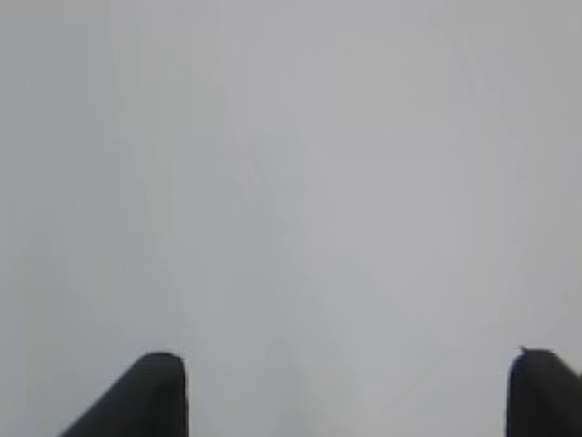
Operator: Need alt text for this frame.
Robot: A blank, pale grey surface seen from a wrist camera, with two dark gripper tips at the bottom corners.
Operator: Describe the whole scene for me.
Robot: The view is almost entirely a plain, pale grey surface with very soft shading and no clear detail. Two dark shapes, probably the gripper's fingertips, poke in at the bottom left and bottom right corners. No distinct object can be made out between them.
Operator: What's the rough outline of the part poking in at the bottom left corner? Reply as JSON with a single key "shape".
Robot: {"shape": "wedge with a slanted left side and a rounded top"}
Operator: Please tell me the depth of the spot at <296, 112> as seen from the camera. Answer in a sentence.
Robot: Measured from the camera, the spot at <296, 112> is 380 millimeters away.
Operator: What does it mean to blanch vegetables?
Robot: Boil them briefly, then cool in ice water.
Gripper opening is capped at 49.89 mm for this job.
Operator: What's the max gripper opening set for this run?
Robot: 49.89 mm
